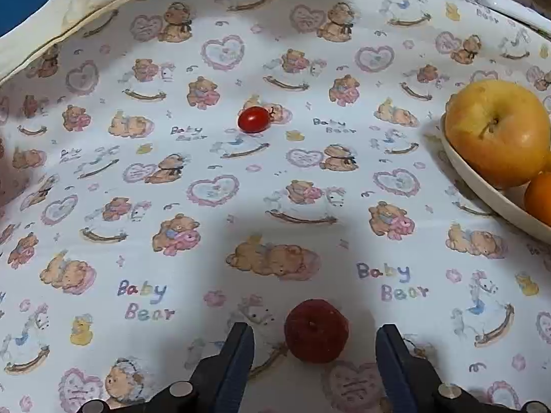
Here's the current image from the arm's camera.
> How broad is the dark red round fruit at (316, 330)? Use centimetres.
It's about 2.7 centimetres across.
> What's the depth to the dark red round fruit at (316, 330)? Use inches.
Roughly 4.8 inches from the viewpoint.
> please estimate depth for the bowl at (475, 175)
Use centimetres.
Maybe 18.8 centimetres.
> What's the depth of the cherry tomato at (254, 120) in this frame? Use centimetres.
It's about 24.0 centimetres away.
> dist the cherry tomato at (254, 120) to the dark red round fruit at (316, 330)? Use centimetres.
Close to 19.1 centimetres.
